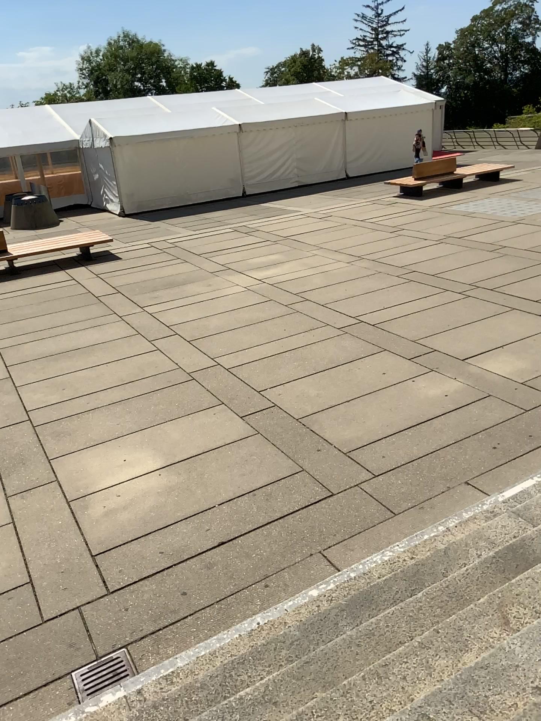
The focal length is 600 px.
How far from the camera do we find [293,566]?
382 cm

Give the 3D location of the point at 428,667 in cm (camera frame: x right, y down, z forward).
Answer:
(63, 125, 238)

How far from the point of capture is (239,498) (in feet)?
14.8

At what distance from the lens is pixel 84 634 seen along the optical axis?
11.2 ft

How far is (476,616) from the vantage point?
262cm

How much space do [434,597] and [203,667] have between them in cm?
118

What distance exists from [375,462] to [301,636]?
80.8 inches

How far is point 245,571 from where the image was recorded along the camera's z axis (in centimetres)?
380

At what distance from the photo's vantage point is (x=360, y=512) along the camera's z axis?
4.29m

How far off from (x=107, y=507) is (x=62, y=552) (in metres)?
0.51

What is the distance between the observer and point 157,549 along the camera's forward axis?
13.2ft

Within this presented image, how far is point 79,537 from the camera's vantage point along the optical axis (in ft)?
13.8

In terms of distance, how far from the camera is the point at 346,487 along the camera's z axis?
15.0 ft

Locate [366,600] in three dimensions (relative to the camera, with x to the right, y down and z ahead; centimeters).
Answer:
(52, 132, 319)

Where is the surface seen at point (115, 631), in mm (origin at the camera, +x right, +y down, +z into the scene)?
(-881, 1594, 3422)
